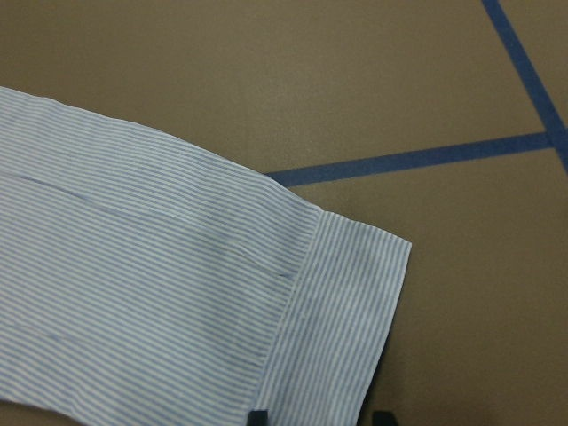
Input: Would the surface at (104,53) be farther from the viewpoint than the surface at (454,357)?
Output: Yep
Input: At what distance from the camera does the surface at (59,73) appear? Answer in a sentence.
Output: The estimated depth of the surface at (59,73) from the camera is 26.0 centimetres.
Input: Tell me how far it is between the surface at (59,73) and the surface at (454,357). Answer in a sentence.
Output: From the surface at (59,73) to the surface at (454,357) it is 27.5 centimetres.
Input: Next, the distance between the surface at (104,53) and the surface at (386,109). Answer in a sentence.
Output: Taking depth into account, the surface at (104,53) and the surface at (386,109) are 18.2 centimetres apart.
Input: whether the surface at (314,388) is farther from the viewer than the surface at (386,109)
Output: Nope
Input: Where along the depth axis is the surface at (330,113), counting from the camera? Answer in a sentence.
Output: The distance between the camera and the surface at (330,113) comes out to 22.7 centimetres.
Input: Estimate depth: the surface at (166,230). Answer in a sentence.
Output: The surface at (166,230) is at a depth of 20.4 centimetres.
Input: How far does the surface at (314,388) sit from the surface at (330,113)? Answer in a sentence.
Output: Measured in 3D, the distance from the surface at (330,113) to the surface at (314,388) is 14.1 centimetres.
